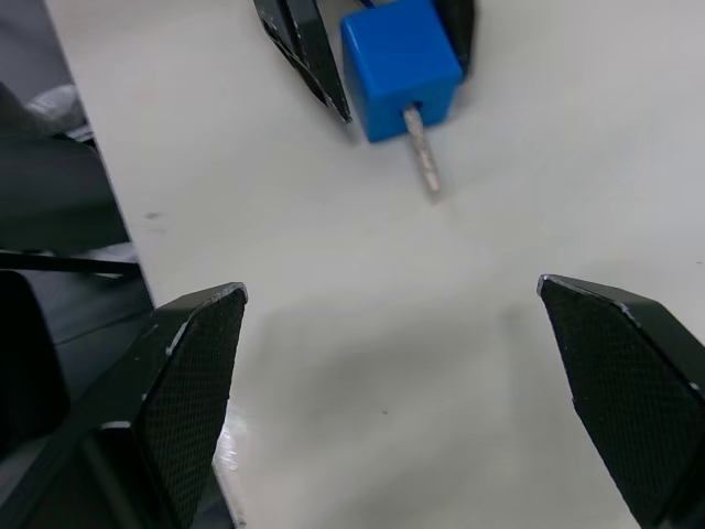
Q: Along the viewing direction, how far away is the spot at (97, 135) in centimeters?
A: Roughly 15.3 cm
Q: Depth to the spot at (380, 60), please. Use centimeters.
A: Roughly 12.7 cm
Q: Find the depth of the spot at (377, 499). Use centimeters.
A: Roughly 11.7 cm
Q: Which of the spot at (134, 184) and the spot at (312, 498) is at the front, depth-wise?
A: The spot at (312, 498)
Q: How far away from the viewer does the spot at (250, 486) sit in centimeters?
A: Roughly 12.0 cm
